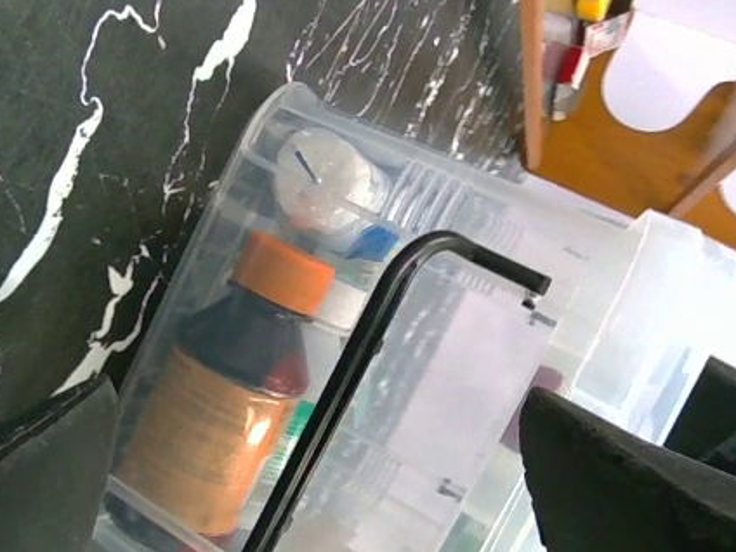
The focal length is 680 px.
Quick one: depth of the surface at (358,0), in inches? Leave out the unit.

9.1

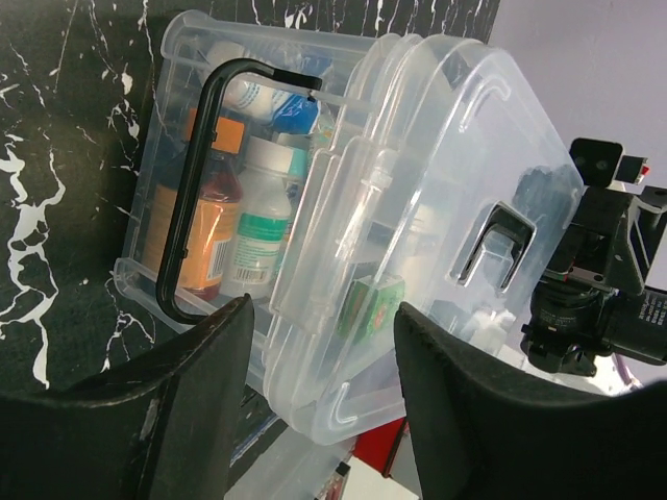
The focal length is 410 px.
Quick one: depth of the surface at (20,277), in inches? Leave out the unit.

7.1

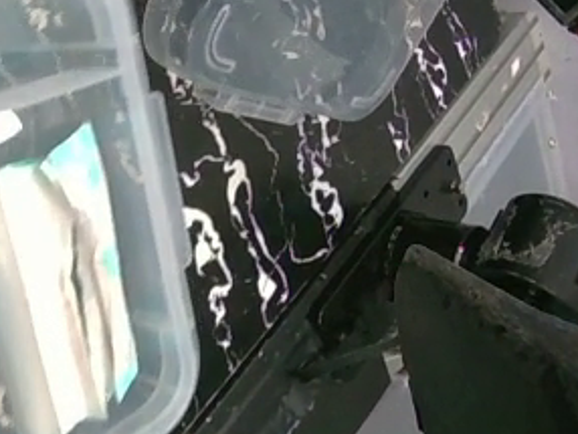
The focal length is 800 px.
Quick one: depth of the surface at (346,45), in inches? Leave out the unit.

20.9

